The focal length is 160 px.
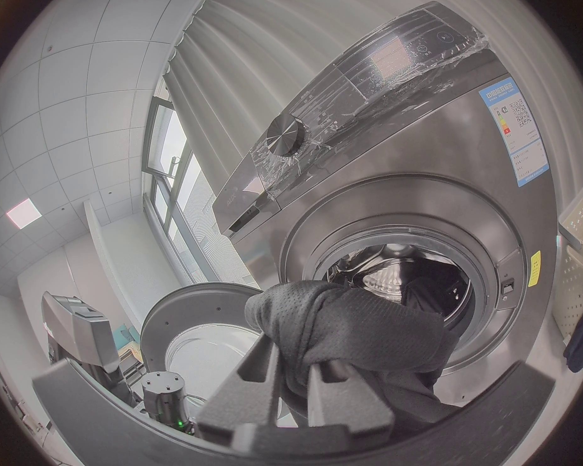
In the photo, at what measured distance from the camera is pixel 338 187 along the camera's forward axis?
0.662 ft

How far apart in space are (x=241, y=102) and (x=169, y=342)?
1112 millimetres

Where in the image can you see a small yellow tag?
[535, 268]

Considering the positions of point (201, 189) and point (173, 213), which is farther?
point (173, 213)

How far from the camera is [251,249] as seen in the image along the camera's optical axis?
36.1 cm

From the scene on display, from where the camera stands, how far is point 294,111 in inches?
7.47

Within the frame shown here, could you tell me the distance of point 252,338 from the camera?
30.0 cm

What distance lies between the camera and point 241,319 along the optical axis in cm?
30.3

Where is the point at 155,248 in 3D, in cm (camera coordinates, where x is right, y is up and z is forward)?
(-285.3, -33.1, 281.4)

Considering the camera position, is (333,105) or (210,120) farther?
(210,120)

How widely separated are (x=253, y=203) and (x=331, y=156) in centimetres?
15.7

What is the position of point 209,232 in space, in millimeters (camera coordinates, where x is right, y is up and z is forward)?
(-1128, 3, 2110)

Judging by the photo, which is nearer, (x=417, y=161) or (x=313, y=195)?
(x=417, y=161)

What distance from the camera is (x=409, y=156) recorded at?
14.2 cm

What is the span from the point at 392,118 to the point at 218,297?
39.0 cm

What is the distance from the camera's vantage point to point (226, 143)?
3.071 feet

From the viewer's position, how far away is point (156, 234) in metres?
2.81

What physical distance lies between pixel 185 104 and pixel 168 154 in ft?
4.29
